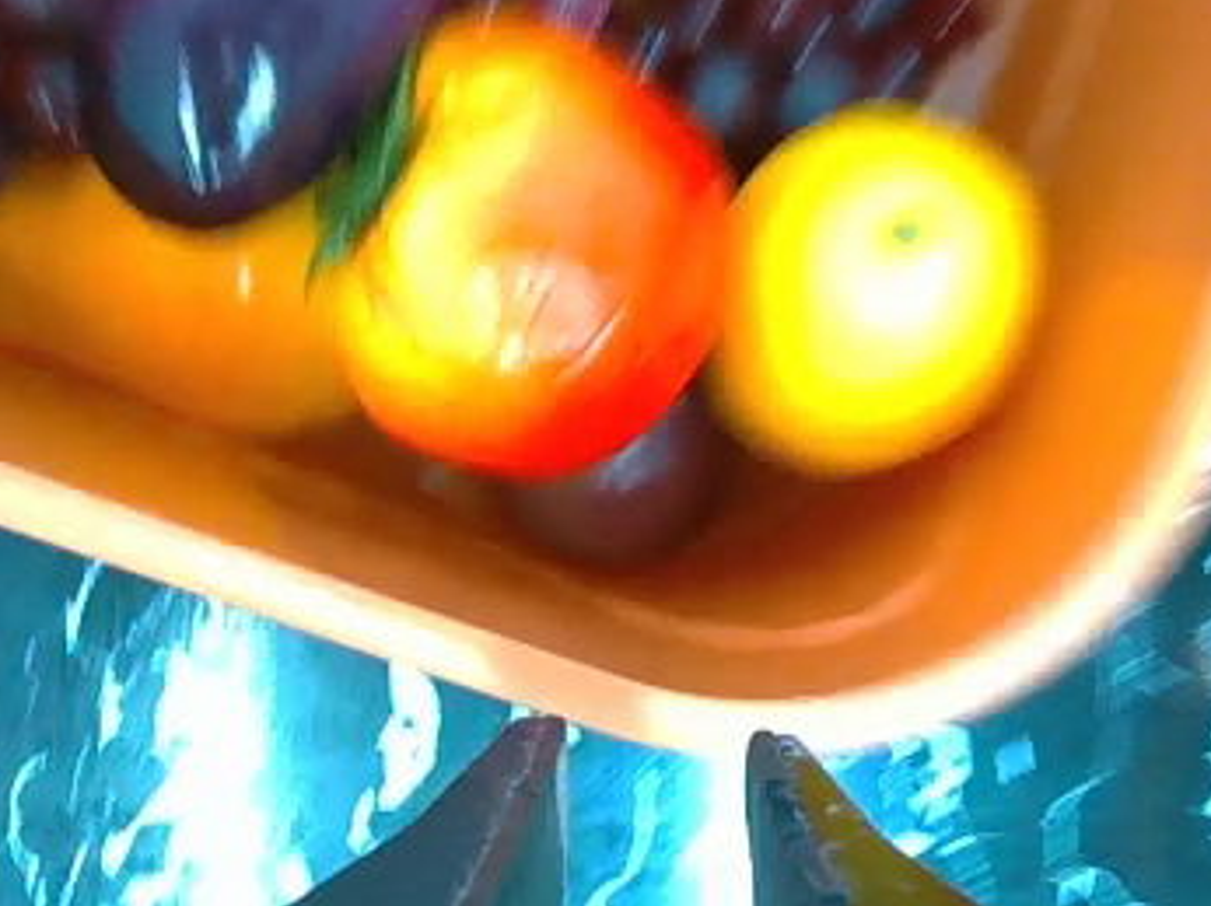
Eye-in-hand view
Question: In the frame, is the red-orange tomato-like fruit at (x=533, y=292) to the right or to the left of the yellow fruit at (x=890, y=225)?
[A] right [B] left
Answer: [B] left

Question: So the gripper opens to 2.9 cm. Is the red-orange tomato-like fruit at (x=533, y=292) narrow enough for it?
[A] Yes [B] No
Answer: [B] No

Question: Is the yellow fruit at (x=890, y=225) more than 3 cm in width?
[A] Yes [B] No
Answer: [A] Yes

